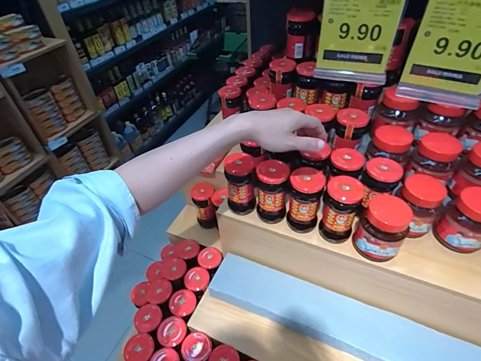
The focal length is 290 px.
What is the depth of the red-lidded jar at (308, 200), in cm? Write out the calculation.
Edge pixels: (310, 167), (296, 232)
Real size: about 13.7 cm
Size in pixels = sqrt((310 - 296)^2 + (232 - 167)^2) = 66 px
Distance = focal length * real size / size in pixels = 290 * 13.7 / 66 = 60.2 cm
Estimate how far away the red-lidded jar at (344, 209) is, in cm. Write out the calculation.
Edge pixels: (350, 176), (330, 242)
Real size: about 13.6 cm
Size in pixels = sqrt((350 - 330)^2 + (242 - 176)^2) = 69 px
Distance = focal length * real size / size in pixels = 290 * 13.6 / 69 = 57.2 cm
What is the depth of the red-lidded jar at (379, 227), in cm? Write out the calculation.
Edge pixels: (398, 197), (366, 258)
Real size: about 12.9 cm
Size in pixels = sqrt((398 - 366)^2 + (258 - 197)^2) = 69 px
Distance = focal length * real size / size in pixels = 290 * 12.9 / 69 = 54.2 cm
